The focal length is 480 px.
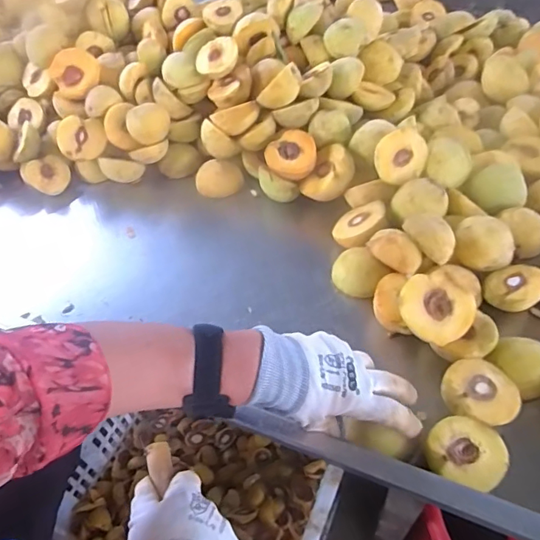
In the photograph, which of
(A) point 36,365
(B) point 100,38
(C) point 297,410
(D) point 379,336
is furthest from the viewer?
(B) point 100,38

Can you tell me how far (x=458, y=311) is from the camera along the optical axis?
0.49 m

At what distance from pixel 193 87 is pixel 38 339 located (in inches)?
21.44

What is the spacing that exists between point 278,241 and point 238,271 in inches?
2.99

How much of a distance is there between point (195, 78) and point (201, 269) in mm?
309

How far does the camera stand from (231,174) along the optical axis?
0.73 metres

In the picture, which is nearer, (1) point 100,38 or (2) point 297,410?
(2) point 297,410

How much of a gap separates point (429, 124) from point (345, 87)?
0.440 feet

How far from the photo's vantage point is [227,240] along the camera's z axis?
26.54 inches

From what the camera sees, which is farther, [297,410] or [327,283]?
[327,283]

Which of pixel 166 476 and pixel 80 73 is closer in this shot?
pixel 166 476

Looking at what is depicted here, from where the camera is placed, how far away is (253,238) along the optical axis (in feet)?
2.21

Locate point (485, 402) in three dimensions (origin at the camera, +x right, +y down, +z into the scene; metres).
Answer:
(0.201, 0.125, 0.455)

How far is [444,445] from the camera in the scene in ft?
1.41

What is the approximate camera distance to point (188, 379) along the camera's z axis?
35.6 centimetres

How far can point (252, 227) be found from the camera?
0.69 meters

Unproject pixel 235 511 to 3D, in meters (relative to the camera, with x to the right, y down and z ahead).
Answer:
(-0.048, 0.338, 0.641)

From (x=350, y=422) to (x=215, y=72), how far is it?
1.778 ft

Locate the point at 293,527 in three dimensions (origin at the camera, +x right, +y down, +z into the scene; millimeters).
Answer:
(32, 351, 629)

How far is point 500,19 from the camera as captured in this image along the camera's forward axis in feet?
2.90

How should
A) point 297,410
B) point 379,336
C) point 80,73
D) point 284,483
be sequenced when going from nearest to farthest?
point 297,410, point 379,336, point 284,483, point 80,73

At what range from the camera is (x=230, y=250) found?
66.0cm

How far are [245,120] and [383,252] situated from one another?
0.971 feet
